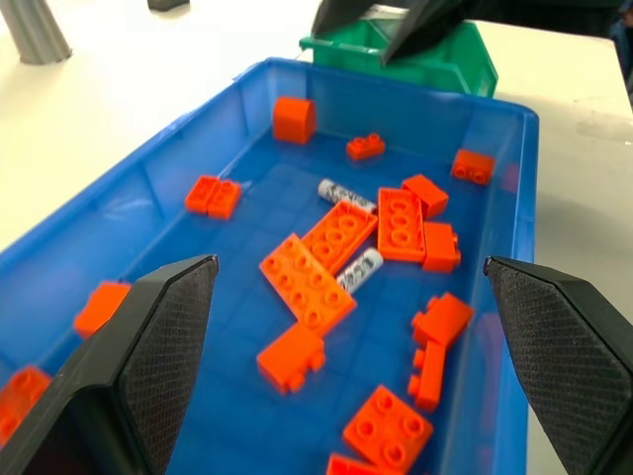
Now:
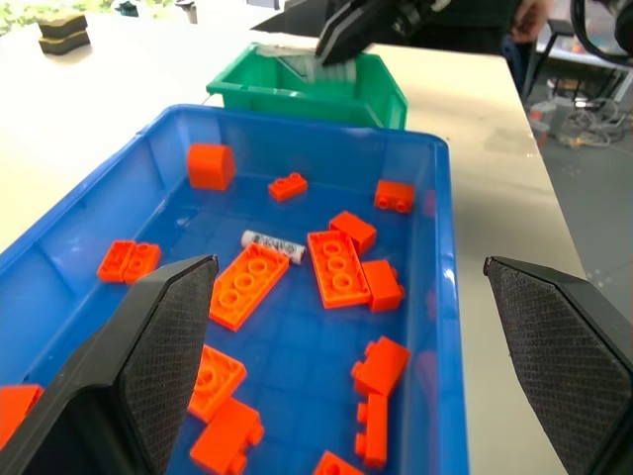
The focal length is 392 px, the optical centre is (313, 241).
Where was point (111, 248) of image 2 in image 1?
[197, 182]
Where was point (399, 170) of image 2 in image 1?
[481, 140]
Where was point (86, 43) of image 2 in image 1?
[186, 2]
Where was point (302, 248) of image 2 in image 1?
[374, 204]
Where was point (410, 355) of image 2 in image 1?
[473, 314]
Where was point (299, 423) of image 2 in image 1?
[356, 358]
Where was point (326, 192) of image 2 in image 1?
[403, 156]
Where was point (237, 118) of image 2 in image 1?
[325, 74]
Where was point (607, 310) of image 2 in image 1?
on the gripper
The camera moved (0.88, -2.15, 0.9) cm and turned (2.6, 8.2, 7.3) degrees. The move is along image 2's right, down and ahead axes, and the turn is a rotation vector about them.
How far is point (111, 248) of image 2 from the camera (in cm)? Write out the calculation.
Match in image 1: (197, 182)
Lens distortion: small
Without the rotation = (197, 182) rotated by (-2.6, -8.2, -7.3) degrees = (128, 217)
Parallax in y = 217 − 248 = -31 px
Pixels from centre = 217 − 241 = -24 px
Depth = (focal length × move down − pixels from centre × move ahead) ÷ parallax = (392 × (-2.15) − (-24) × 0.9) ÷ (-31) = (-842.8 − (-21.6)) ÷ (-31) = -821.2 ÷ (-31) = 26.5 cm
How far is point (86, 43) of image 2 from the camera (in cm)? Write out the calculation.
Match in image 1: (186, 2)
Lens distortion: small
Without the rotation = (186, 2) rotated by (-2.6, -8.2, -7.3) degrees = (95, 34)
Parallax in x = 95 − 86 = 9 px, too small to triangulate
Depth ≈ 63.9 cm
